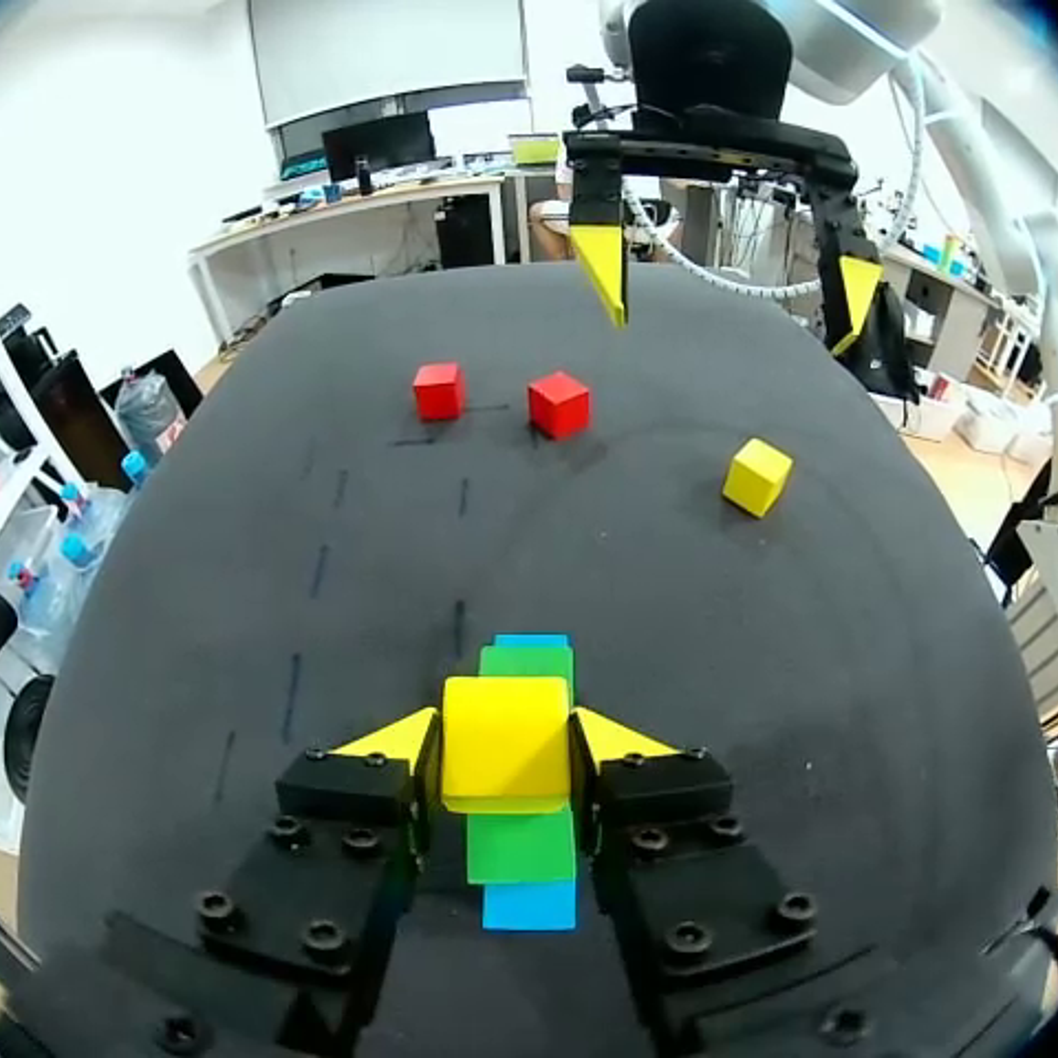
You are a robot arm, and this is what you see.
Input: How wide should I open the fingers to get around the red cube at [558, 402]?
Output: 1.6in
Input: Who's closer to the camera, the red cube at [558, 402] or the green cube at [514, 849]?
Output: The green cube
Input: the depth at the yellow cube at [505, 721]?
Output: 4.3in
